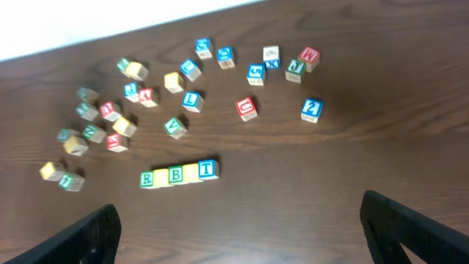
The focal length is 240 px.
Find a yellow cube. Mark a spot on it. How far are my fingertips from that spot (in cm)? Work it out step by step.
Where the fingertips would meet: pixel (231, 218), depth ~ 9.5 cm
Yellow cube: pixel (191, 168), depth ~ 43.4 cm
Ahead = object depth - fingertip depth = 43.4 - 9.5 = 33.9 cm
Right of the fingertips ~ -7.3 cm
Down from the fingertips ~ 3.3 cm
Total distance = sqrt(ahead**2 + right**2 + down**2) = sqrt(33.9**2 + (-7.3)**2 + 3.3**2) = 34.8 cm
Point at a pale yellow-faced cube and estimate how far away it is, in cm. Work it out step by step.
Location: (53, 171)
Opposite edges: (52, 162), (52, 180)
Apparent size = 180 - 162 = 18 px
True size ~ 4.1 cm
Depth = focal length * true size / apparent size = 240 * 4.1 / 18 = 54.7 cm
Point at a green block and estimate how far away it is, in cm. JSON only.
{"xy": [297, 66], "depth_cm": 44.0}
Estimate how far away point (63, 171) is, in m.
0.54
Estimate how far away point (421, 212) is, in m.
0.35
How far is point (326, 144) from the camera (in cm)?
41.4
